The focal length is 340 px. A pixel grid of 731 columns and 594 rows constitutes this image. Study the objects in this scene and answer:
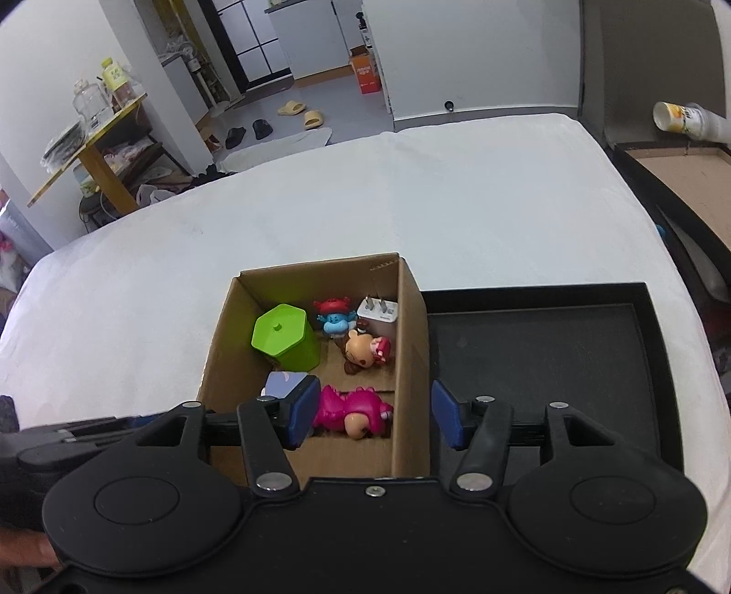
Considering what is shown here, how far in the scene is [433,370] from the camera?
0.296 meters

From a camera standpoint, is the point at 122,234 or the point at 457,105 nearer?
the point at 122,234

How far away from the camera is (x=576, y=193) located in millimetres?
376

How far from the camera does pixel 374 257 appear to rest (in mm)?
255

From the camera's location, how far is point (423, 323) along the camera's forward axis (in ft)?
0.897

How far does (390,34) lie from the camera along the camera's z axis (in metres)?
1.092

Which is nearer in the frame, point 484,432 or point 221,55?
point 484,432

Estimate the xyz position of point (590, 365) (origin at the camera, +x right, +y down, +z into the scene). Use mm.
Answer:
(192, 54, 257)

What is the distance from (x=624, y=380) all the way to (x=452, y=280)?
0.665ft

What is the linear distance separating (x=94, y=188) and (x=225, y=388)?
1.673 meters

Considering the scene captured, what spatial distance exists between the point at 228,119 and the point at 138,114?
1.313m

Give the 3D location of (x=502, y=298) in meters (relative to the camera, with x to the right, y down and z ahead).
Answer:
(0.116, -0.005, 0.295)

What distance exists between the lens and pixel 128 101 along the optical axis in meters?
0.750

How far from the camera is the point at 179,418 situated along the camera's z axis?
0.077 meters

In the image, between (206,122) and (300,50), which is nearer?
(300,50)

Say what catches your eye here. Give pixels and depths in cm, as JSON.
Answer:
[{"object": "shallow black rectangular tray", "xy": [548, 347], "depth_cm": 27.7}, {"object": "white cloth-covered table", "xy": [411, 192], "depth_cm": 45.1}]

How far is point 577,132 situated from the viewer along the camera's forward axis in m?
0.448

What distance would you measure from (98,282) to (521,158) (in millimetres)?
858
